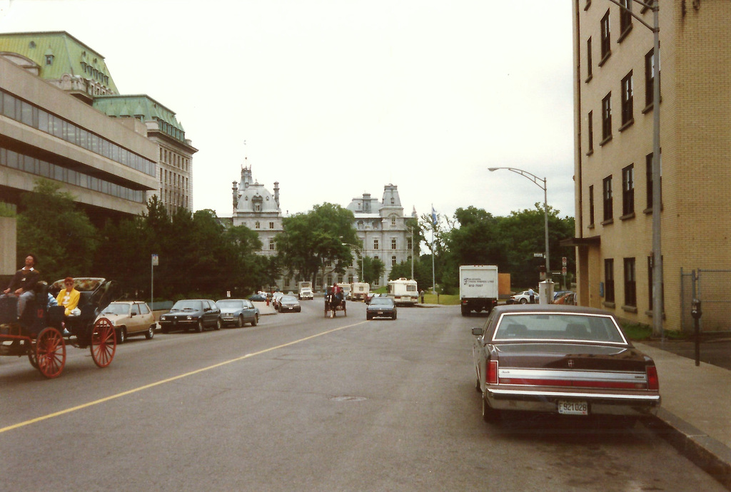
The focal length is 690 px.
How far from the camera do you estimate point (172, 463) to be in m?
6.63

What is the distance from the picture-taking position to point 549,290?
110 ft

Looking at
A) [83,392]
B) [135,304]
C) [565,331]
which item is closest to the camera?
[565,331]

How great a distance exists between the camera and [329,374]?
13.6 m

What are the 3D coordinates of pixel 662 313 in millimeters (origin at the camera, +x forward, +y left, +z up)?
(20750, -8995, -2041)

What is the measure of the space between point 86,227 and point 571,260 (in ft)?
172

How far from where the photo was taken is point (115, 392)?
11.0 meters

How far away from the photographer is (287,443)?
24.8 feet

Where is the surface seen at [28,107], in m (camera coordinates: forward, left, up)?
(46.28, 22.71, 9.37)

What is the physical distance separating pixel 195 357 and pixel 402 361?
5.22 metres

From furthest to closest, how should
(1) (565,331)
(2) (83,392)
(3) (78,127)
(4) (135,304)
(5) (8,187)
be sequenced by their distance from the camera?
(3) (78,127)
(5) (8,187)
(4) (135,304)
(2) (83,392)
(1) (565,331)

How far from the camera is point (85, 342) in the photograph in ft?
46.1

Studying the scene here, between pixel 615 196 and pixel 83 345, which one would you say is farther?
pixel 615 196

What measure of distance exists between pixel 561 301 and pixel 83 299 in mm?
32892

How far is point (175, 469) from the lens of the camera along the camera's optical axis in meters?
6.43

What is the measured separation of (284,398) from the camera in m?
10.6

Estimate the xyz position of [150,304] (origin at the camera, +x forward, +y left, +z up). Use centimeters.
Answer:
(3988, 1251, -338)

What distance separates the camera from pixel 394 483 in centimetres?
610

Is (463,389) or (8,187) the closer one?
(463,389)

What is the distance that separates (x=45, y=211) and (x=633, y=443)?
1490 inches

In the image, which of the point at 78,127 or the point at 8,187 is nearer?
the point at 8,187

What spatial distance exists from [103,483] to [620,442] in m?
5.60

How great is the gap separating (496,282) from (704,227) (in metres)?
23.2
